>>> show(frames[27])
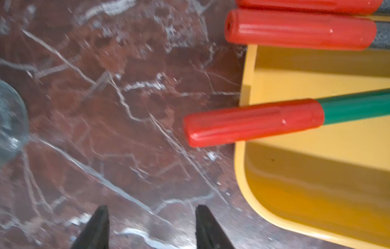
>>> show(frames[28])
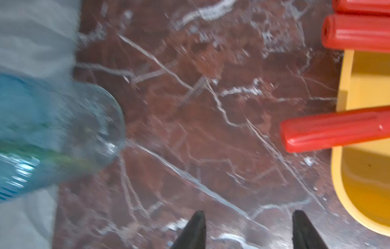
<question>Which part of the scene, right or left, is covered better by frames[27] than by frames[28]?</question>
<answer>right</answer>
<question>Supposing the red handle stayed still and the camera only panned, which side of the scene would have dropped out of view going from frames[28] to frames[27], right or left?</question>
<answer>left</answer>
